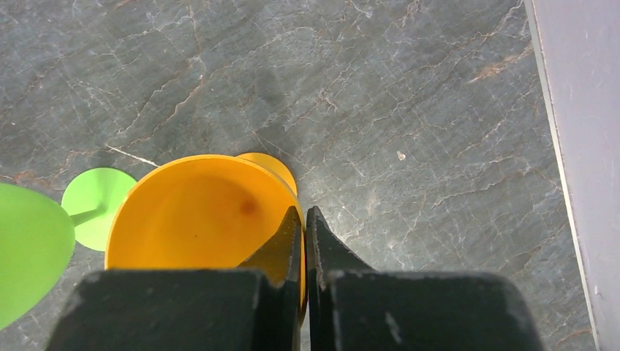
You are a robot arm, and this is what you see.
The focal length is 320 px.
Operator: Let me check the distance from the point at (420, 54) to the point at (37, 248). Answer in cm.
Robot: 30.7
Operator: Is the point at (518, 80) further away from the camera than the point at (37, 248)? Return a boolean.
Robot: true
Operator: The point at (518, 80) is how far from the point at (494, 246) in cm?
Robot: 16.0
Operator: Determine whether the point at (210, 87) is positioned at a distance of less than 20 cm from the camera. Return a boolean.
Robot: false
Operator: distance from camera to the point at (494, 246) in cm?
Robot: 30.8
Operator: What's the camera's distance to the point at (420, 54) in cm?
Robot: 28.6
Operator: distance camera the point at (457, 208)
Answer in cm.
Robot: 30.2
